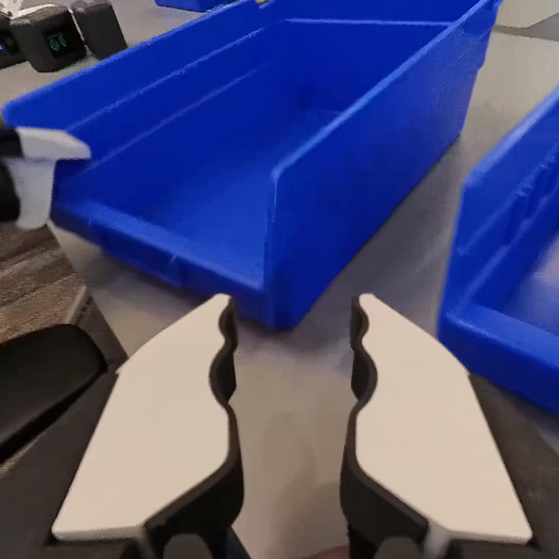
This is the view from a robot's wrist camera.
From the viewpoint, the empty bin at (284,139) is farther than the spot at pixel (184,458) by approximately 34.2 cm.
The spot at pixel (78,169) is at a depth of 30.6 cm.
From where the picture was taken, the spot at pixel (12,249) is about 178.1 cm away.
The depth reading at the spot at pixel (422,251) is 26.5 cm.
